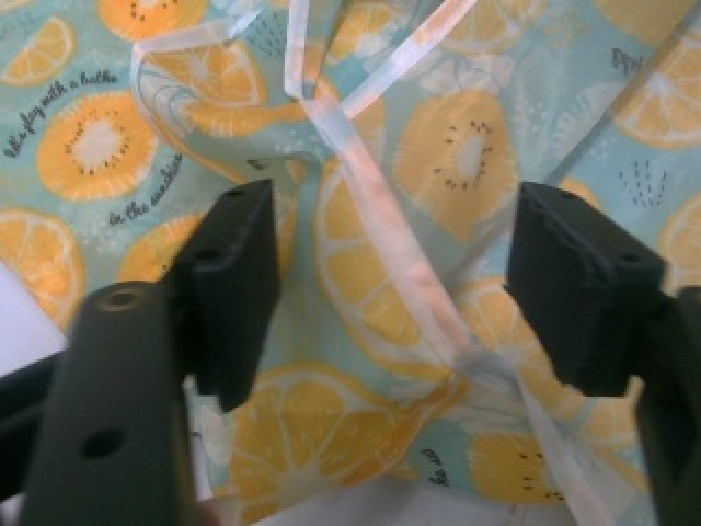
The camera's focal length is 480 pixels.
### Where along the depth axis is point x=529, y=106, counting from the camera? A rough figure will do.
~161 mm

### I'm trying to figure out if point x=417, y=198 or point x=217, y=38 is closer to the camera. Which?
Point x=417, y=198

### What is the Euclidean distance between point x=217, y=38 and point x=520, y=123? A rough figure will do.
~115 mm

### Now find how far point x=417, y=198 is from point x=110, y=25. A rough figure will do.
~144 mm

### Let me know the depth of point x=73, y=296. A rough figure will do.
~166 mm

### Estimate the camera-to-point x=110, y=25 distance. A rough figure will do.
~191 mm

